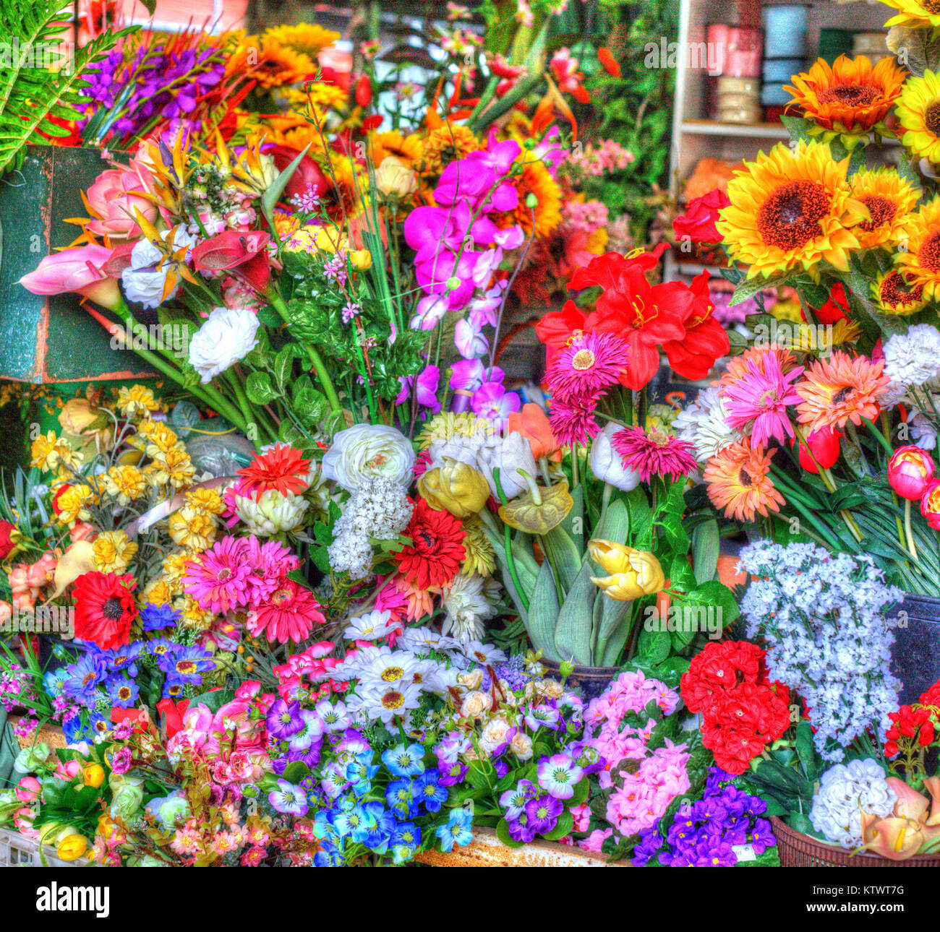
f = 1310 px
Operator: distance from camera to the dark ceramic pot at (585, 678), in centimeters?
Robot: I'd estimate 149.9 cm.
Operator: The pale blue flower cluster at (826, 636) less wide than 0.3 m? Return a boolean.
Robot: True
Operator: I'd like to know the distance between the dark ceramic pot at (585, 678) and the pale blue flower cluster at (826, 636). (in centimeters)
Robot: Approximately 28.7 cm.
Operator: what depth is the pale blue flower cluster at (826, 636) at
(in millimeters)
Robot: Somewhere near 1350 mm.
